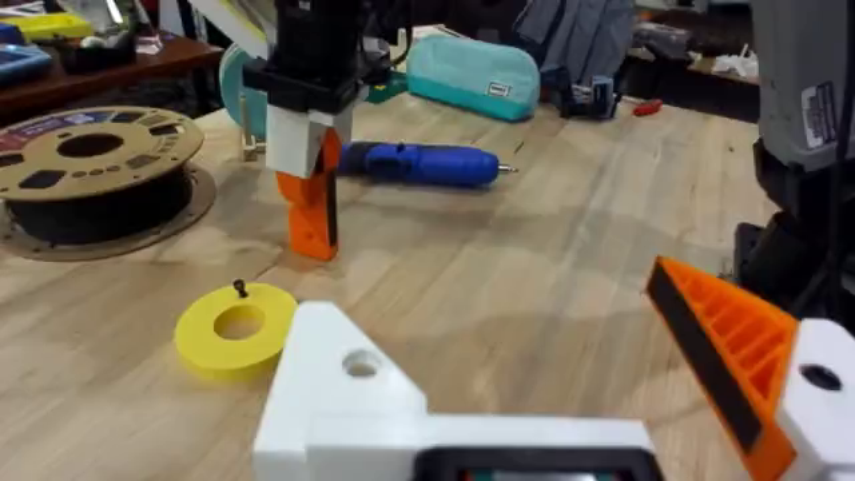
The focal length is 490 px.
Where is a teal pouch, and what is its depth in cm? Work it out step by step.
Location: (478, 75)
Edges: (407, 60), (539, 90)
Apparent size = √((539 − 407)² + (90 − 60)²) = 135 px
Real size ≈ 22.8 cm
Distance from the camera = focal length × real size / apparent size = 490 × 22.8 / 135 = 82.8 cm
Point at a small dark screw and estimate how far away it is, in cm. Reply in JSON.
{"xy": [238, 282], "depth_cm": 37.7}
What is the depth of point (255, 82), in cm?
33.1
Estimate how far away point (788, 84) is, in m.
0.312
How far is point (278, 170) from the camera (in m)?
0.364
